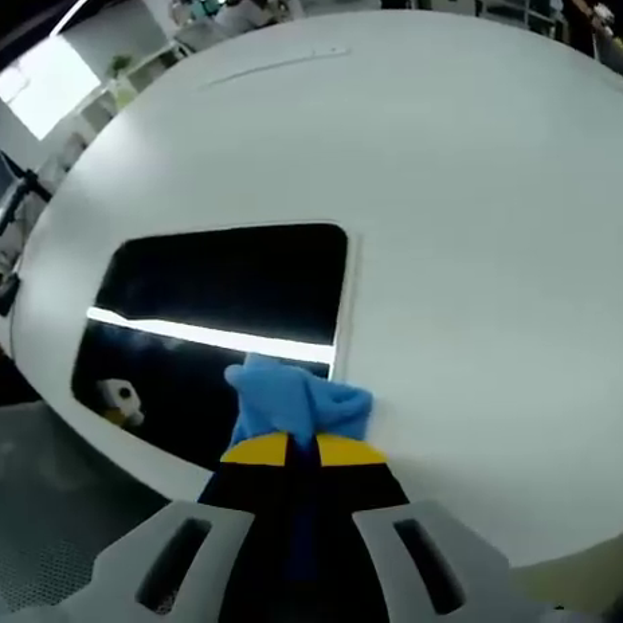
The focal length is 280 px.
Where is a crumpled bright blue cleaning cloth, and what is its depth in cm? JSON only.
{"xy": [293, 402], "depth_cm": 11.0}
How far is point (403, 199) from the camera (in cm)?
16.8
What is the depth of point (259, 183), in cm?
21.7
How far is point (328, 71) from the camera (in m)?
0.290
